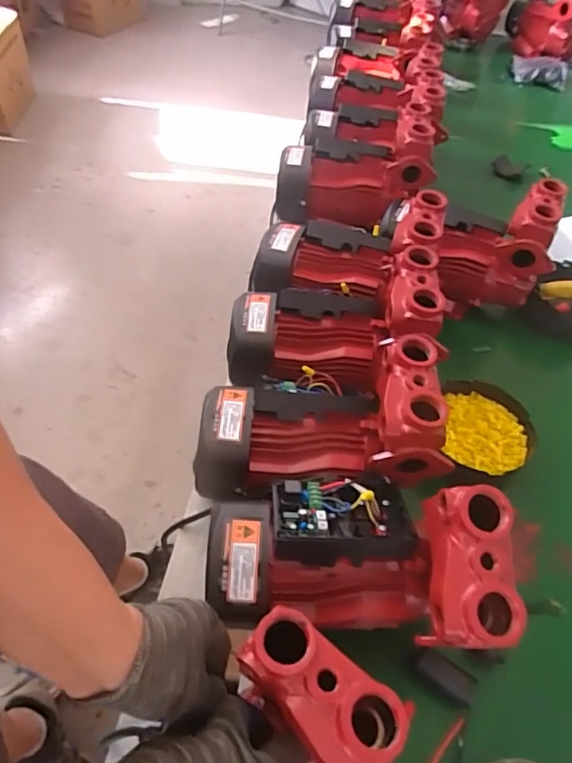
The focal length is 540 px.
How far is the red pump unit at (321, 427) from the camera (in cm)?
57.2
